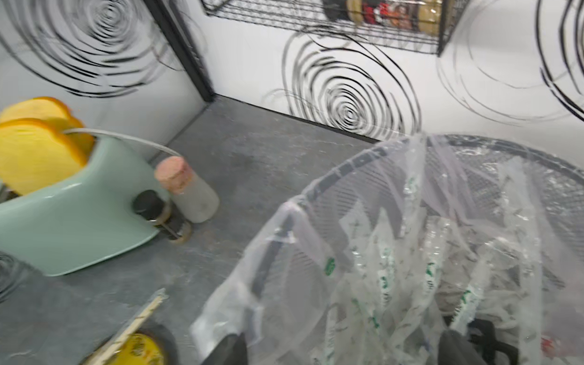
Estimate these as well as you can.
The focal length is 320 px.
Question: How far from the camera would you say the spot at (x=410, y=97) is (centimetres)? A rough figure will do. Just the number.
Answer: 51

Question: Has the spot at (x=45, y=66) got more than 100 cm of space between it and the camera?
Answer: Nope

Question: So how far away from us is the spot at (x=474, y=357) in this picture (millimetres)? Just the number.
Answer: 75

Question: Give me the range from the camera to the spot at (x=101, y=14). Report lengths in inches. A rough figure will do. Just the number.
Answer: 27

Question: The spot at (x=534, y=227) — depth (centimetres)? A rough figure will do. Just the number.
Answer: 18

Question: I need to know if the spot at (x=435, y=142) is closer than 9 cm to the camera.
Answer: Nope

